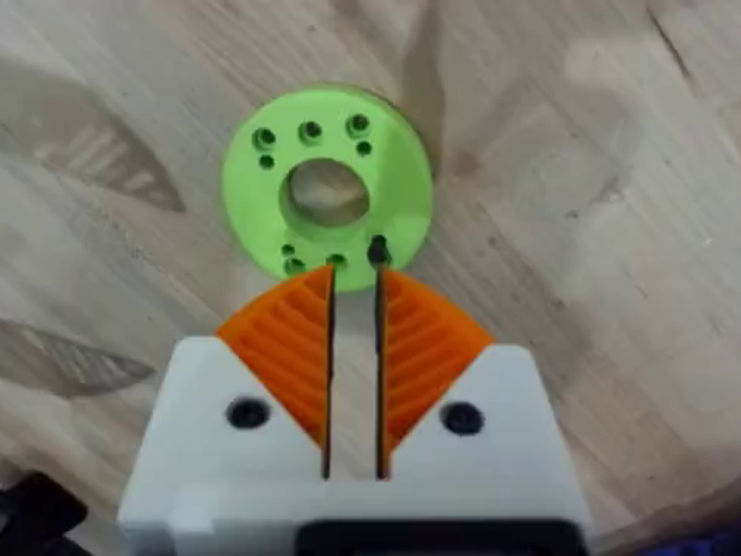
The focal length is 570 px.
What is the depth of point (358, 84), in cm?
22.9
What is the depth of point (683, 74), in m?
0.215
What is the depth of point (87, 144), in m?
0.253
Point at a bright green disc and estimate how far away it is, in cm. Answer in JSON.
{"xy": [335, 124], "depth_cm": 21.8}
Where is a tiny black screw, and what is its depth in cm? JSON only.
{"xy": [463, 419], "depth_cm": 13.9}
